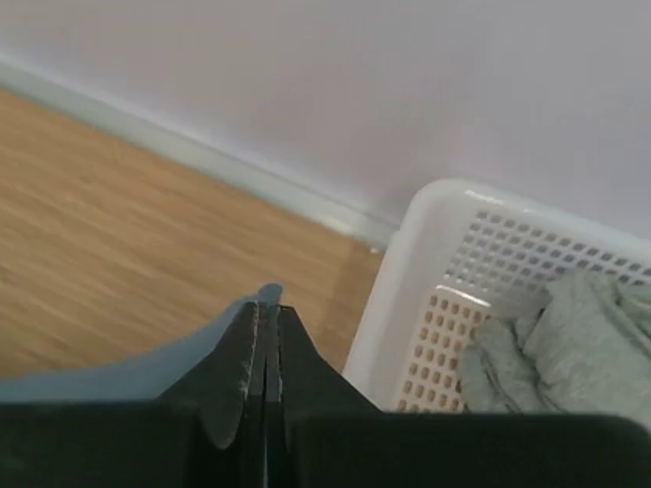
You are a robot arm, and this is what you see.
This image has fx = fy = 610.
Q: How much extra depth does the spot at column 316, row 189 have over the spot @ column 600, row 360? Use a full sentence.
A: The extra depth of the spot at column 316, row 189 over the spot @ column 600, row 360 is 0.144 metres.
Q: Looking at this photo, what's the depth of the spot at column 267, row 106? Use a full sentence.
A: The camera sees the spot at column 267, row 106 at a depth of 0.503 metres.
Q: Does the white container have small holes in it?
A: Yes, the white container has rows of small holes in it.
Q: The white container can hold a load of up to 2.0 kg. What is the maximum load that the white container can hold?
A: The white container can hold up to 2.0 kg.
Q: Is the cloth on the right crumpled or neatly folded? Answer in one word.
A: Crumpled
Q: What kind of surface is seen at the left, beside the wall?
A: A wood-look surface
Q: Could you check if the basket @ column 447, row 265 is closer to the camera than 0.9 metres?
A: Yes.
